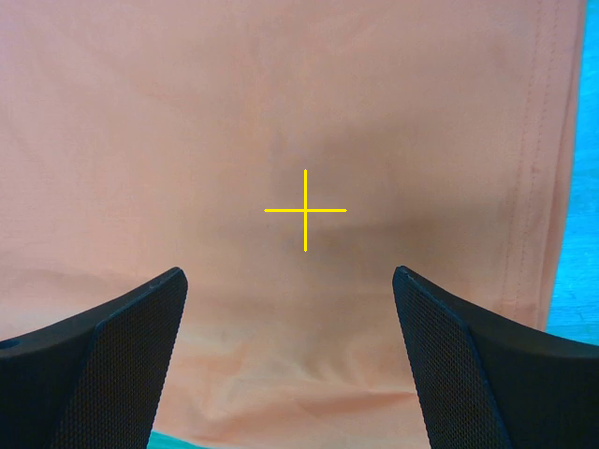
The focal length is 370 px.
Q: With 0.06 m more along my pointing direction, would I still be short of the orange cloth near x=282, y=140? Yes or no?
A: Yes
